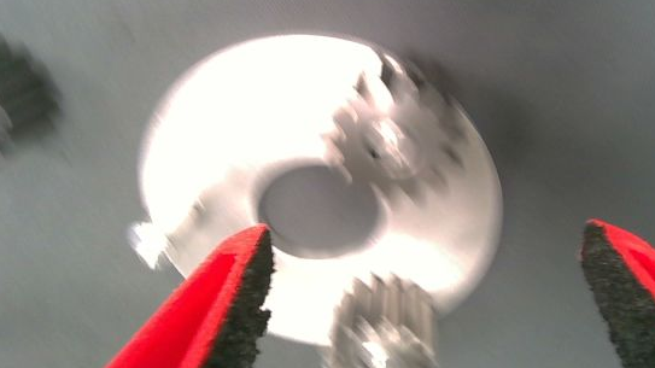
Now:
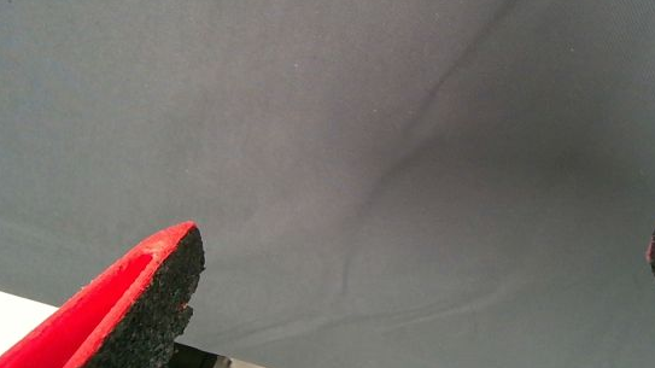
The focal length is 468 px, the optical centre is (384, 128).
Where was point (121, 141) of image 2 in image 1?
out of view
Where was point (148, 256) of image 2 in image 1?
on the gripper
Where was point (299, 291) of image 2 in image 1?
out of view
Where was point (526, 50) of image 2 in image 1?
out of view
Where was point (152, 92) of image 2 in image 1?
out of view
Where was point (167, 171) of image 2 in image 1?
out of view
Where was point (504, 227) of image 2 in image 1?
out of view
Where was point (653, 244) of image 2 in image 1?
on the gripper
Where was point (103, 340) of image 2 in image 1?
on the gripper
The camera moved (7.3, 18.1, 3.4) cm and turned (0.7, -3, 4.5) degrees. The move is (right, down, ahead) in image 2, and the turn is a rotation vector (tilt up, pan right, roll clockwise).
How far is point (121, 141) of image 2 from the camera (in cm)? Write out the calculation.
Match in image 1: out of view, so can't triangulate
Depth ≈ 22.3 cm
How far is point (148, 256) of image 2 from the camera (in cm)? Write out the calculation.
Match in image 1: it moves with the camera, so can't triangulate
Depth ≈ 8.1 cm
